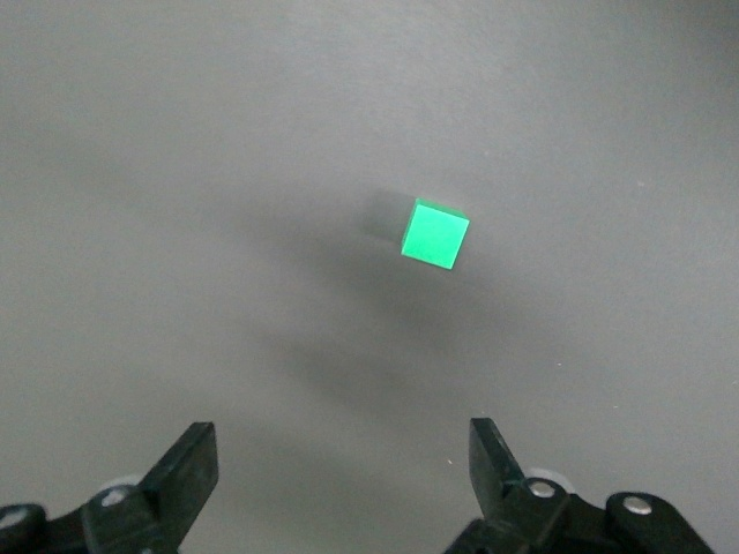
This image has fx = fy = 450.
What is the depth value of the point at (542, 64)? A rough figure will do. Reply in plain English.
The point at (542, 64) appears at a camera distance of 29 centimeters.
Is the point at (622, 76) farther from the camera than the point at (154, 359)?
no
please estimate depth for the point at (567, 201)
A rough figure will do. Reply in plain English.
The point at (567, 201) appears at a camera distance of 32 centimeters.
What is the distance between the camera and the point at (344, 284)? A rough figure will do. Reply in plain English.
Seen from the camera, the point at (344, 284) lies at a depth of 34 centimeters.
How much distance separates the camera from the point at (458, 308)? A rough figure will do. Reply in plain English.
The estimated depth of the point at (458, 308) from the camera is 34 centimeters.
